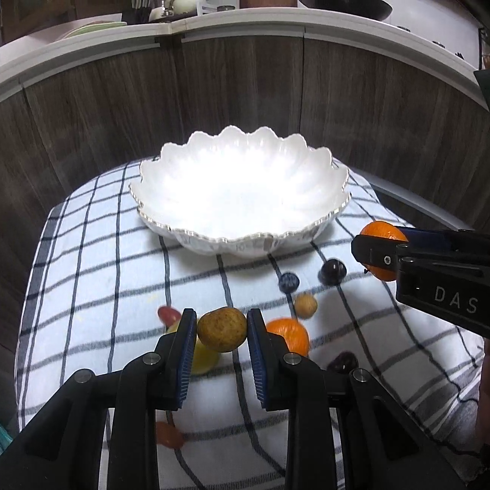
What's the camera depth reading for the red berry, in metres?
0.210 metres
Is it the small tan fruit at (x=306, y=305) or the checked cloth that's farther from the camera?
The checked cloth
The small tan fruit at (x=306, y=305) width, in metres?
0.022 metres
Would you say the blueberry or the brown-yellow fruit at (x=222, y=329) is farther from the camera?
The blueberry
